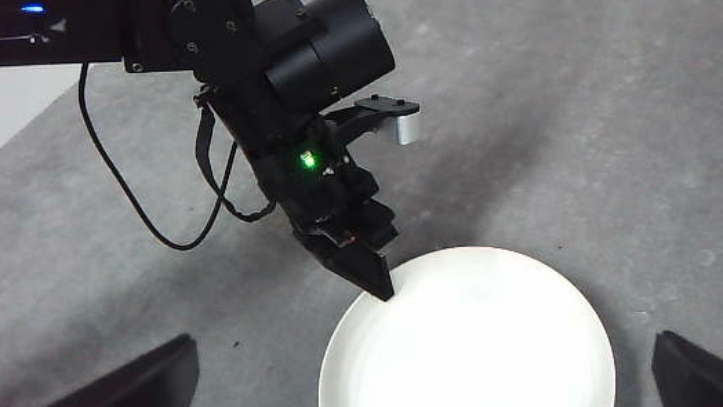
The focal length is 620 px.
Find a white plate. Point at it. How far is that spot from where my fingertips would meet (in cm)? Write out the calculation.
Where the fingertips would meet: pixel (429, 352), depth: about 12.3 cm
White plate: pixel (467, 388), depth: about 44.7 cm
Forward = object depth - fingertip depth = 44.7 - 12.3 = 32.4 cm
Right of the fingertips: about 2.9 cm
Down from the fingertips: about 10.3 cm
Total distance = sqrt(forward^2 + right^2 + down^2) = sqrt(32.4^2 + 2.9^2 + 10.3^2) = 34.1 cm
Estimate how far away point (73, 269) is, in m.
0.61
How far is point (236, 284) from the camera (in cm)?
55.6
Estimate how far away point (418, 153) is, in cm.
60.9
